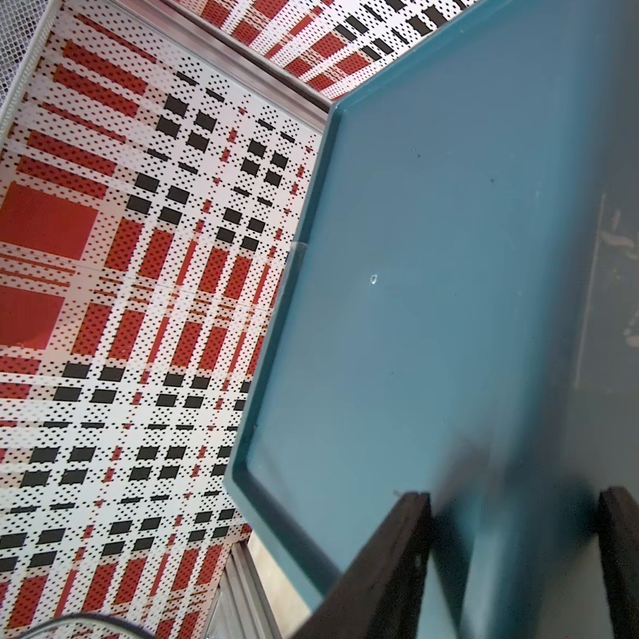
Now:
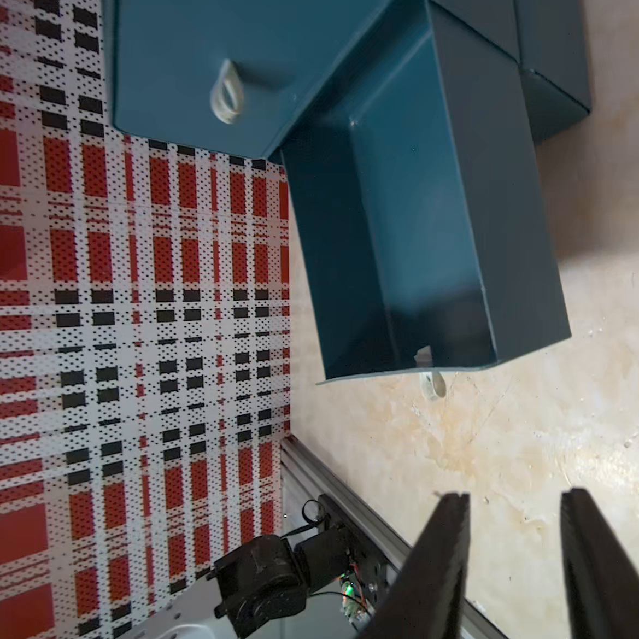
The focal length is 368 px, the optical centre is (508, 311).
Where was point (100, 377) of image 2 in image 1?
[74, 457]
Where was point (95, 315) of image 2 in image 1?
[97, 391]
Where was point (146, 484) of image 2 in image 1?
[70, 580]
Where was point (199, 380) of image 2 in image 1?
[173, 471]
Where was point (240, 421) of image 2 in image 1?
[198, 519]
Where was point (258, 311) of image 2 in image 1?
hidden
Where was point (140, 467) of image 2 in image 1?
[73, 560]
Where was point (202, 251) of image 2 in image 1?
[227, 341]
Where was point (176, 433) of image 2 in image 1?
[127, 525]
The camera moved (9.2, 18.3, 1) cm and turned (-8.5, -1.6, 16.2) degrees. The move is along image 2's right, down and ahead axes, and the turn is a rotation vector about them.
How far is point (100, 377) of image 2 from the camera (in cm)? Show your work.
In image 1: (74, 457)
Lens distortion: small, but non-square pixels can throw off triangulation
Estimated depth ≈ 56.7 cm
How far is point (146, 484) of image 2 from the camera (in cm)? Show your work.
In image 1: (70, 580)
Lens distortion: small, but non-square pixels can throw off triangulation
Estimated depth ≈ 61.4 cm
